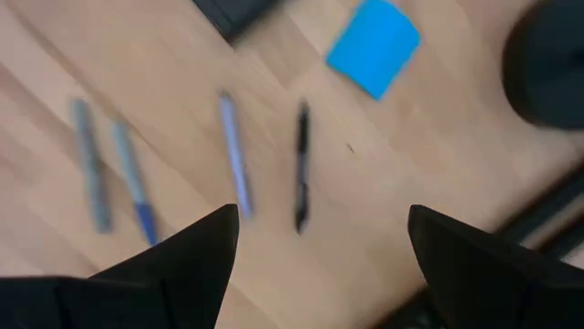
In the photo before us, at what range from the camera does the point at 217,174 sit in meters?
0.307

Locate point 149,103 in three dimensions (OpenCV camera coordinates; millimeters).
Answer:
(-139, -60, 288)

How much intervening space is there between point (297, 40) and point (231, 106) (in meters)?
0.091

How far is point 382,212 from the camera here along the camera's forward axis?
1.081ft

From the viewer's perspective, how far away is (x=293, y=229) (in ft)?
1.069

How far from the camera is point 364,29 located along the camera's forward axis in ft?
0.916

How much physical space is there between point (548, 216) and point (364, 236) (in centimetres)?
20.5

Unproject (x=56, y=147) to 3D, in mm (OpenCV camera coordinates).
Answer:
(-233, -17, 289)

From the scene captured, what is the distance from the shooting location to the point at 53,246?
309 mm

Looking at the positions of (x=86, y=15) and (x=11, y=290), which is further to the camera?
(x=86, y=15)

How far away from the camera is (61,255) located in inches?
12.27

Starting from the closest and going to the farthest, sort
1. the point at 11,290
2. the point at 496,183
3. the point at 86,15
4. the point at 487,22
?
the point at 11,290 → the point at 86,15 → the point at 487,22 → the point at 496,183

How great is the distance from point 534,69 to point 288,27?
241 mm

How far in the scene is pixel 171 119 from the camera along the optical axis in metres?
0.293

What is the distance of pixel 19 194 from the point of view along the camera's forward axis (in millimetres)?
296

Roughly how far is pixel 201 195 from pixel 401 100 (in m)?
0.231

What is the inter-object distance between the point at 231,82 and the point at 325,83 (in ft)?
0.308

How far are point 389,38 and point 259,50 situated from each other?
12.6 cm

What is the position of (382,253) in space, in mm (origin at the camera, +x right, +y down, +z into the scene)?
(104, 103, 340)

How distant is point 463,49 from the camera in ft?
0.983

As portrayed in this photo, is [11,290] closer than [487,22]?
Yes

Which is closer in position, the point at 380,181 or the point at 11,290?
the point at 11,290

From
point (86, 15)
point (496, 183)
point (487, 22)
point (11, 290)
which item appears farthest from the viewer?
point (496, 183)
